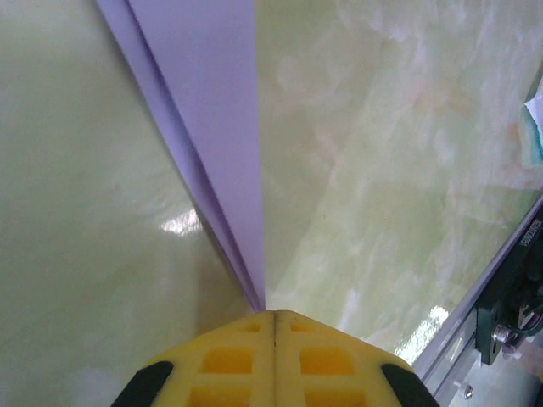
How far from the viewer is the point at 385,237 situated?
5.34 inches

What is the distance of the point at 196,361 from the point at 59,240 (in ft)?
0.113

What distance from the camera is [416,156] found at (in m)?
0.139

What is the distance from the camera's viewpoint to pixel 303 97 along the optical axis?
0.092m

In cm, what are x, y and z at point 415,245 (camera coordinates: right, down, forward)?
(6.7, 2.0, 15.5)

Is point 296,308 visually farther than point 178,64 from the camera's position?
Yes

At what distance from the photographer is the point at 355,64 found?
103 mm

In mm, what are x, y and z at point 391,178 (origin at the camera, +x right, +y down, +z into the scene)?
(47, -10, 130)

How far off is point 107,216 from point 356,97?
0.267 feet

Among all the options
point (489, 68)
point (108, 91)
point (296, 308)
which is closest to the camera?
point (108, 91)

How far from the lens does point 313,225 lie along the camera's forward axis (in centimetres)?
10.5

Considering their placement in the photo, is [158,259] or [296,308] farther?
[296,308]

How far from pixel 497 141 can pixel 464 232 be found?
61 millimetres

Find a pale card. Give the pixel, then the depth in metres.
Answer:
(539,107), 0.233 metres

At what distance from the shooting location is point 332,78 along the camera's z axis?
3.85 inches

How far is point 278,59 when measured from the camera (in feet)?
0.275

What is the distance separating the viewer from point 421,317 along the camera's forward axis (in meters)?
0.177

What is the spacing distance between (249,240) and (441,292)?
152 mm
